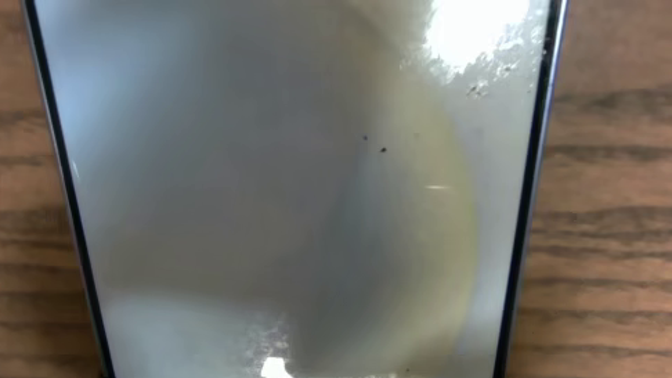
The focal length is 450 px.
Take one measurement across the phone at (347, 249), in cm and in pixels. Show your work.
Actual size ~ 7.9 cm
Endpoints: (78, 249), (523, 249)
Apparent size = 523 - 78 = 445 px
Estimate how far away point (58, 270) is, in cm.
8.7
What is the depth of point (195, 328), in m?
0.084
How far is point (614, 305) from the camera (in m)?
0.087
